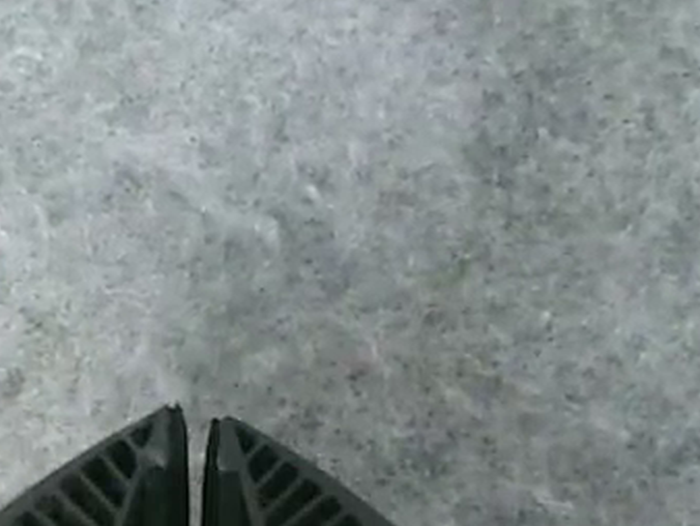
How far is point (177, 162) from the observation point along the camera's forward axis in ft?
0.524

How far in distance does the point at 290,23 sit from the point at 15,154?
5.4 cm

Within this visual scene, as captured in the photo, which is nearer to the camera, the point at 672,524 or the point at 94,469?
the point at 94,469

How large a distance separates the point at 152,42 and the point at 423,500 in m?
0.090

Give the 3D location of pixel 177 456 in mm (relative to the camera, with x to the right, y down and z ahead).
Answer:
(-23, 25, 121)

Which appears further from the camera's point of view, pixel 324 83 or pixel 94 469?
pixel 324 83

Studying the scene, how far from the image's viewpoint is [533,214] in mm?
154

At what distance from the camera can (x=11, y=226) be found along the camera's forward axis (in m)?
0.160

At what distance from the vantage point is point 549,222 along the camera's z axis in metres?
0.153

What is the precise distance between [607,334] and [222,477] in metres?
0.065

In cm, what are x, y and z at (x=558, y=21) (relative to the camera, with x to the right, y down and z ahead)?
(3.3, -3.9, 16.0)

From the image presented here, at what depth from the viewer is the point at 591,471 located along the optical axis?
14.5 cm

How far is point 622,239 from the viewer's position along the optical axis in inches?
5.99

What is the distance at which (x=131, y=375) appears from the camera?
153 millimetres

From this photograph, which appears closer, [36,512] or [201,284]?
[36,512]

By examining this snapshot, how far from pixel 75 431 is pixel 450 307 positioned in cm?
6.4

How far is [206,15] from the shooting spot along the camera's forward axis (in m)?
0.165

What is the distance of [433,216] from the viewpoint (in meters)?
0.155

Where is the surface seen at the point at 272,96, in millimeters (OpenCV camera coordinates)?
(-13, -29, 161)

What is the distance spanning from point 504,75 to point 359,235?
3.5 centimetres
